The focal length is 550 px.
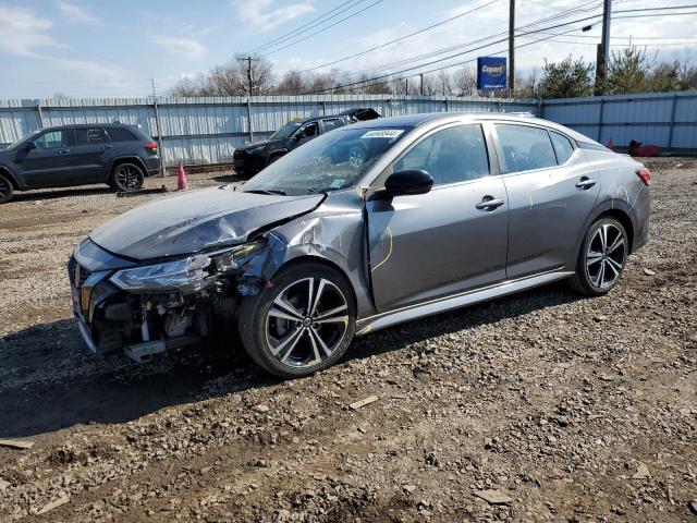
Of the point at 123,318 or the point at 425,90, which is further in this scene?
the point at 425,90

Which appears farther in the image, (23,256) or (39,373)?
(23,256)

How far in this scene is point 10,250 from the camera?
811 centimetres

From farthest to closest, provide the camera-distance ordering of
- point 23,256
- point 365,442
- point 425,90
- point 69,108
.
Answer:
1. point 425,90
2. point 69,108
3. point 23,256
4. point 365,442

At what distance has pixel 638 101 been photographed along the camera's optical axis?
2383 cm

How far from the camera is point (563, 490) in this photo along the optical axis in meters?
2.49

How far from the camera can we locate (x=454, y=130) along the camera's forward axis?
4.24 metres

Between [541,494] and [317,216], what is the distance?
202 cm

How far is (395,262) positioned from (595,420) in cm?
154

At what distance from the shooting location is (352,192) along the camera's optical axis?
373 cm

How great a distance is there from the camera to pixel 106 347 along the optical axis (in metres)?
3.22

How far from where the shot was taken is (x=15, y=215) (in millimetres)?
11828

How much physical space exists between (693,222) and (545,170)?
197 inches

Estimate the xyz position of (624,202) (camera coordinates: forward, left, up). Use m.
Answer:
(5.03, -2.53, 0.54)

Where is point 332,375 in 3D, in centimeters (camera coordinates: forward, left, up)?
(367, 11, -76)

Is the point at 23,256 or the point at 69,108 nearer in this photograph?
the point at 23,256

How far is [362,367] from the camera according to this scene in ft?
12.4

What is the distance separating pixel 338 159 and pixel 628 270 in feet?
11.8

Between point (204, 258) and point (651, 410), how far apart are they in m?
2.73

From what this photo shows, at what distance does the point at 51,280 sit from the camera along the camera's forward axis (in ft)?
20.5

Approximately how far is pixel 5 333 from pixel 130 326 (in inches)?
84.0

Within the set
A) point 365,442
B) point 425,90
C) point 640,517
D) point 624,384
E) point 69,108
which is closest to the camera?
point 640,517

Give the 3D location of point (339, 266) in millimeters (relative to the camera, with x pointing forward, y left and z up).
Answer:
(3582, 60, -32)
